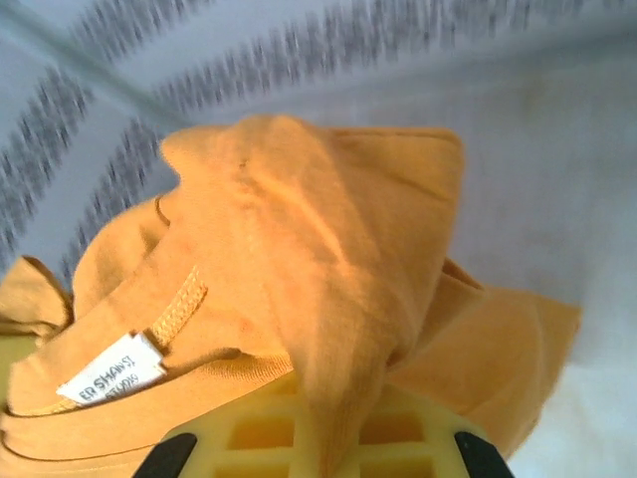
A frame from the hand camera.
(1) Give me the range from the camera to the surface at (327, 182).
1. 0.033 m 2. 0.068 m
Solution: 2
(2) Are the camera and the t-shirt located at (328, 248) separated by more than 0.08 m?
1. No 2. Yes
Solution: 1
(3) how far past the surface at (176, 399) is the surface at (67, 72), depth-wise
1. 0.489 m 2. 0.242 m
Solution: 1
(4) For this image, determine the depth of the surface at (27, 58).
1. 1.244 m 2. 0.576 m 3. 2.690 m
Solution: 2
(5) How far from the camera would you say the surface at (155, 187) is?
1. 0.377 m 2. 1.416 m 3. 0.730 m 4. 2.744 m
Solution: 3
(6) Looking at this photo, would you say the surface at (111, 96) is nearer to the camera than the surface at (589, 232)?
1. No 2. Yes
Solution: 1
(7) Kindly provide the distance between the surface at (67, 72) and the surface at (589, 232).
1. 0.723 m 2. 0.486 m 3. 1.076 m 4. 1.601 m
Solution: 1
